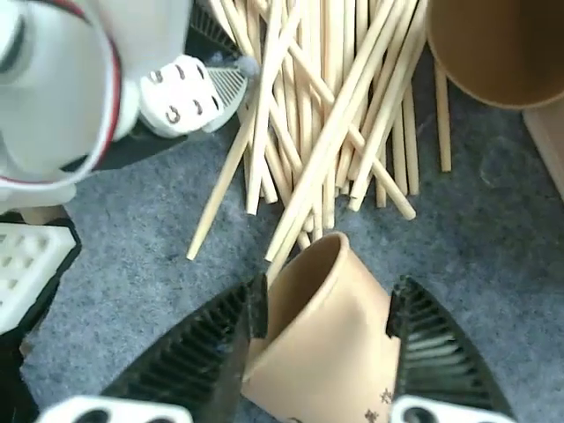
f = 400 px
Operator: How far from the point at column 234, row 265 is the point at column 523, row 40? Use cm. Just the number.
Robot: 18.2
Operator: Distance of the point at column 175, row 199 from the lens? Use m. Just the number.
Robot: 0.192
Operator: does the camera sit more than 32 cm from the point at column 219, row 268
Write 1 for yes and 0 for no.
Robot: 0
